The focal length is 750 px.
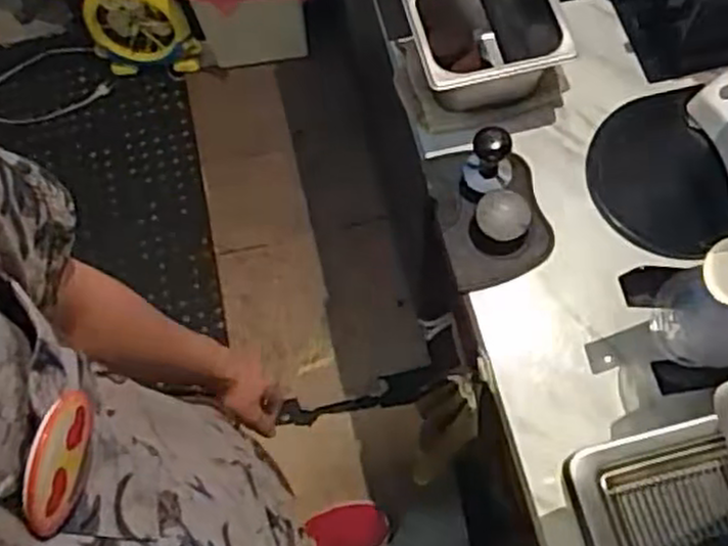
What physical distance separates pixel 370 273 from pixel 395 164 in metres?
0.247

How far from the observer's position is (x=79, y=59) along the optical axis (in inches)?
72.96

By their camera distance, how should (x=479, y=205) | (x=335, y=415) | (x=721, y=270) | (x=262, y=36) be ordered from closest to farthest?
(x=721, y=270)
(x=479, y=205)
(x=335, y=415)
(x=262, y=36)

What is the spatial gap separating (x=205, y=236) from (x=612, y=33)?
1.037m

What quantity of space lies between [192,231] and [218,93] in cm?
36.1

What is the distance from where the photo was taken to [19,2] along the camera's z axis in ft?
6.293

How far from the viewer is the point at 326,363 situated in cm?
160.4

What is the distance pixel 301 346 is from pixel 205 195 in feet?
1.400

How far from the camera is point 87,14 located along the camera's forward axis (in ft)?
5.651

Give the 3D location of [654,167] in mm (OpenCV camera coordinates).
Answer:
(356, -130, 914)

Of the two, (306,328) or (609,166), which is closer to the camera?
(609,166)

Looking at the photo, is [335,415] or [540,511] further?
[335,415]

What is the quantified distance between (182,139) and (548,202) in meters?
1.151

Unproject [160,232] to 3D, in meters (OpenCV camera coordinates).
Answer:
(-0.458, -0.091, 1.702)

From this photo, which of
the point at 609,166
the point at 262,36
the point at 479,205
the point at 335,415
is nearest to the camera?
the point at 479,205

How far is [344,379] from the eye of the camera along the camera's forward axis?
5.245ft

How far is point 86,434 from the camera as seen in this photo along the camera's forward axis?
324 mm

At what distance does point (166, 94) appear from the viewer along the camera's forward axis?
182.6 centimetres

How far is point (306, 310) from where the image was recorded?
165.6 centimetres

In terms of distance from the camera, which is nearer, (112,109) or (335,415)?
(335,415)

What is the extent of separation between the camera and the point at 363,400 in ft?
5.137

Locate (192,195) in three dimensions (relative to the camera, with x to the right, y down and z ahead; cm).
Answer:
(-39.6, -17.9, 175.0)

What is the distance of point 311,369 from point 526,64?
93.5 cm
